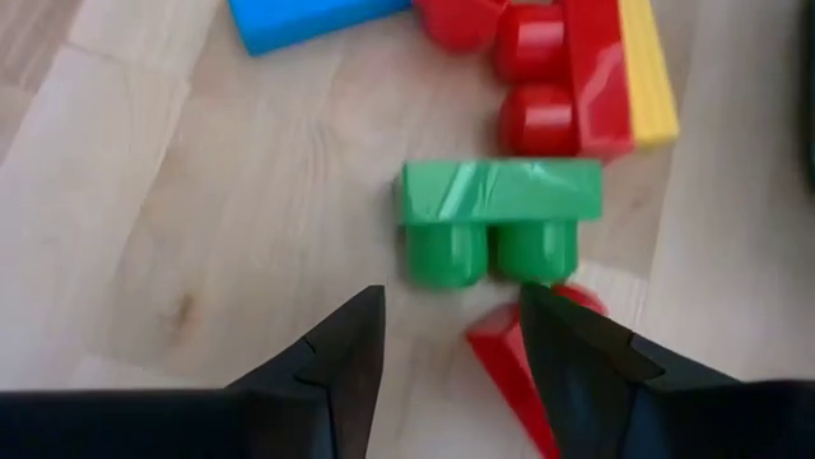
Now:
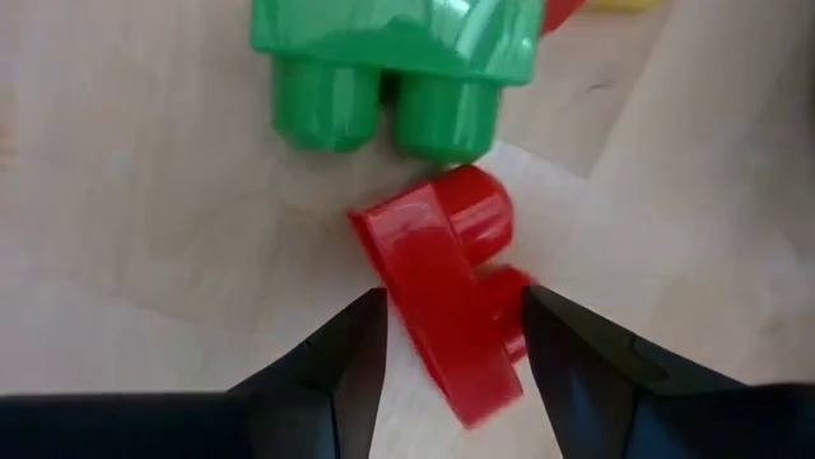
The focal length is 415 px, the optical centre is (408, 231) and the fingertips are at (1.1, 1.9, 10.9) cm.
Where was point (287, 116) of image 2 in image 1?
[421, 268]
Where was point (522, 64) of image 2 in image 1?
[594, 204]
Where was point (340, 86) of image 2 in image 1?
[458, 240]
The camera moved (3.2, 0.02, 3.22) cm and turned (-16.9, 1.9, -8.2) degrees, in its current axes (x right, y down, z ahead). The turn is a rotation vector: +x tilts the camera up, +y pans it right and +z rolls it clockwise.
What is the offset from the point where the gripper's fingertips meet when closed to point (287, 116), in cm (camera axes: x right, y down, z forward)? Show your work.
In image 1: (421, 268)
Lens distortion: small
With the camera's turn undone = (421, 268) rotated by (16.9, -1.9, 8.2) degrees = (411, 145)
Disparity in x = 411 − 287 = 124 px
Pixels from centre = 411 − 408 = 3 px
Depth = (focal length × move right − pixels from centre × move ahead) / disparity = (415 × 3.2 − 3 × 3.22) / 124 = (1328 − 9.66) / 124 = 1318.34 / 124 = 10.6 cm
Right of the camera = (x − centre x) × depth / focal length = (287 − 408) × 10.6 / 415 = -3.1 cm
Down from the camera = (y − centre y) × depth / focal length = (116 − 231) × 10.6 / 415 = -2.9 cm
Offset = (right, down, depth) − fingertips = (-3.1, -2.9, 10.6) − (1.1, 1.9, 10.9) = (-4.2, -4.8, -0.3) cm
Between the fingers? no
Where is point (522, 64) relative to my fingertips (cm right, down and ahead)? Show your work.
In image 1: (594, 204)
Lens distortion: small
With the camera's turn undone = (594, 204) rotated by (16.9, -1.9, 8.2) degrees = (598, 105)
Disparity in x = 598 − 522 = 76 px
Pixels from centre = 598 − 408 = 190 px
Depth = (focal length × move right − pixels from centre × move ahead) / disparity = (415 × 3.2 − 190 × 3.22) / 76 = (1328 − 611.8) / 76 = 716.2 / 76 = 9.4 cm
Right of the camera = (x − centre x) × depth / focal length = (522 − 408) × 9.4 / 415 = 2.6 cm
Down from the camera = (y − centre y) × depth / focal length = (64 − 231) × 9.4 / 415 = -3.8 cm
Offset = (right, down, depth) − fingertips = (2.6, -3.8, 9.4) − (1.1, 1.9, 10.9) = (1.5, -5.7, -1.5) cm
Between the fingers? no
